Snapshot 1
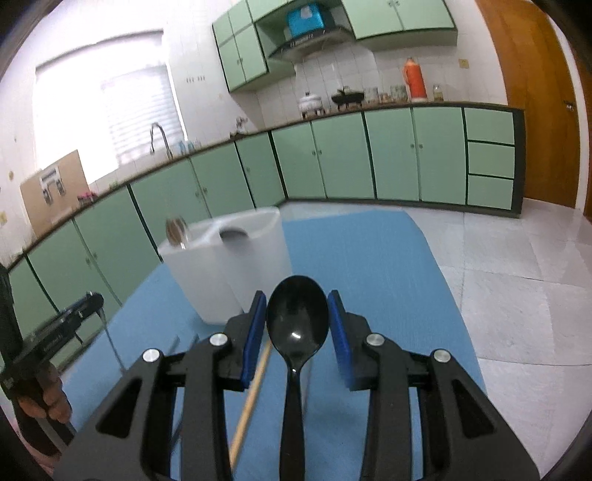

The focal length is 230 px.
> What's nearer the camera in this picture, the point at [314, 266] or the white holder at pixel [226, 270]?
the white holder at pixel [226, 270]
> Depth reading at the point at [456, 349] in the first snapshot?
16.6 cm
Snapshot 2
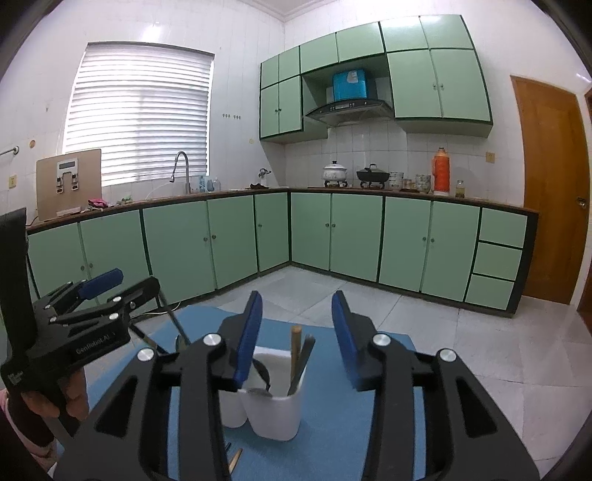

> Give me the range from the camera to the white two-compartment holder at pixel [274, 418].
20.8 cm
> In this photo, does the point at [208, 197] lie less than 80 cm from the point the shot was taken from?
no
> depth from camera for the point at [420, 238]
144.4 cm
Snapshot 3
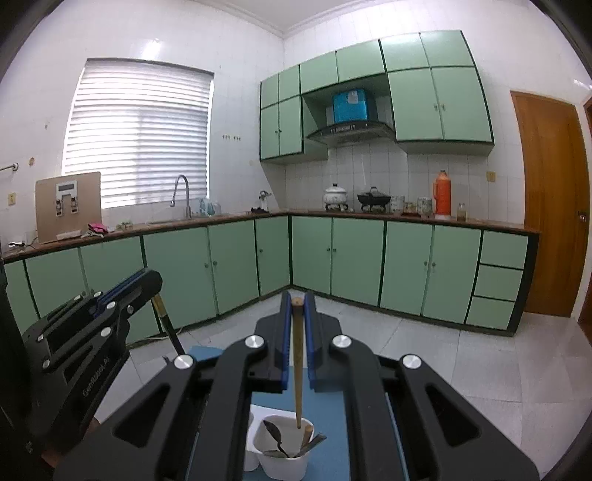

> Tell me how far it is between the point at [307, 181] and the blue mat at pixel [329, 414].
249.8 cm
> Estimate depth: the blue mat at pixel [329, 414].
35.2 cm
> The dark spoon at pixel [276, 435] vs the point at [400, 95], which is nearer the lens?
the dark spoon at pixel [276, 435]
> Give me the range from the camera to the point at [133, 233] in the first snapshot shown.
117.8 cm
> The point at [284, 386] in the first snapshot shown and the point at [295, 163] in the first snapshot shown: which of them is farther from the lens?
the point at [295, 163] in the first snapshot shown
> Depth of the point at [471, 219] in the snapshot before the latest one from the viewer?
116.6 cm
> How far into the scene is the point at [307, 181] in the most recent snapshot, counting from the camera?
261.0 cm
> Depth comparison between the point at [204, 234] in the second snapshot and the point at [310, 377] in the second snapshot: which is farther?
the point at [204, 234] in the second snapshot
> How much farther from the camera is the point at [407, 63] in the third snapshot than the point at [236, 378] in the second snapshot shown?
115.7 cm
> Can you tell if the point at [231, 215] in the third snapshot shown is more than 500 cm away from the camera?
no
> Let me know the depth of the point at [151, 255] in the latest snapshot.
122.4 cm
